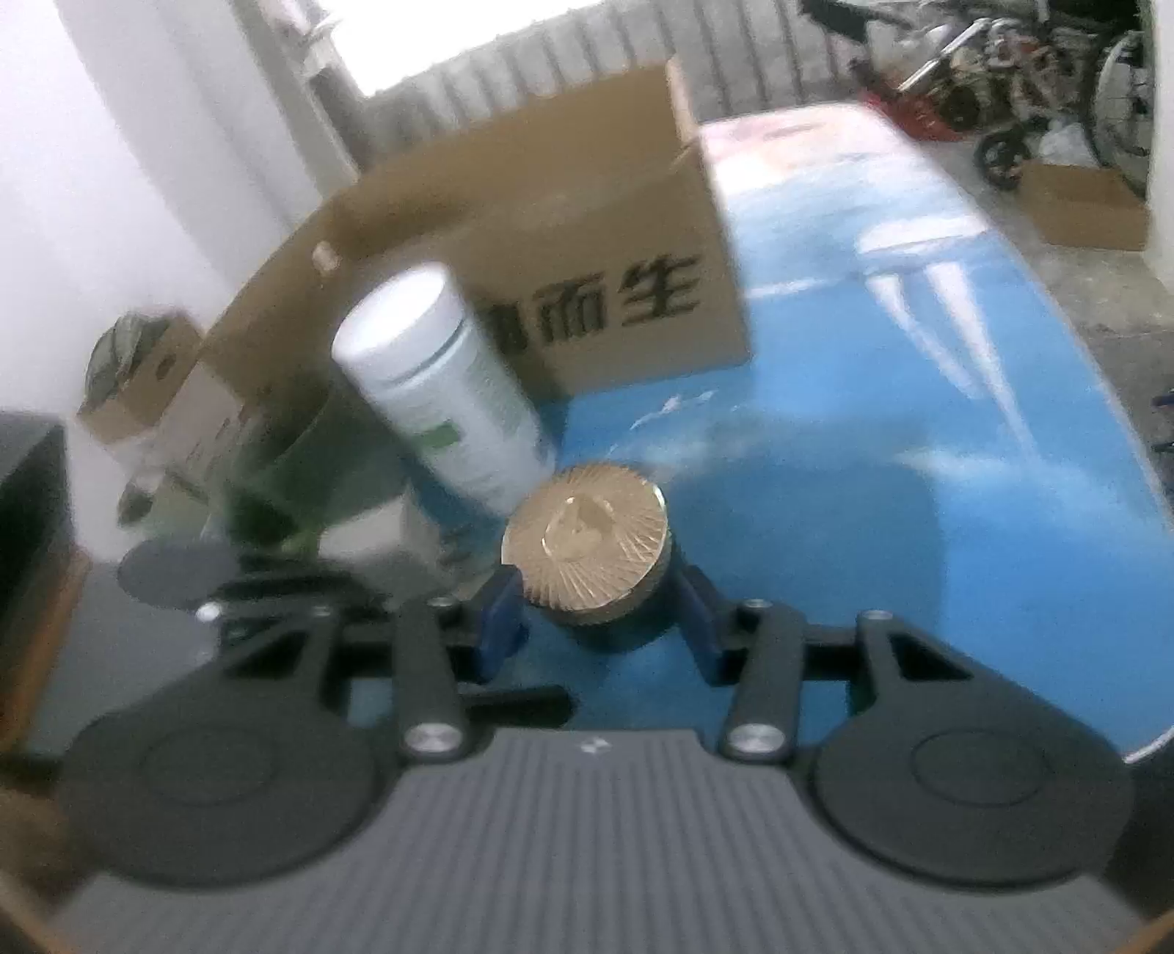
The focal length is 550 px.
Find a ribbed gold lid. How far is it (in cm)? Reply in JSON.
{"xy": [585, 541], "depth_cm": 15.0}
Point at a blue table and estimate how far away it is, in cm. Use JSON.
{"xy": [918, 470], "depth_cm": 21.0}
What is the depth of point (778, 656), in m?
0.080
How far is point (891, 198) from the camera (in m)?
0.336
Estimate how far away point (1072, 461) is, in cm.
17.8
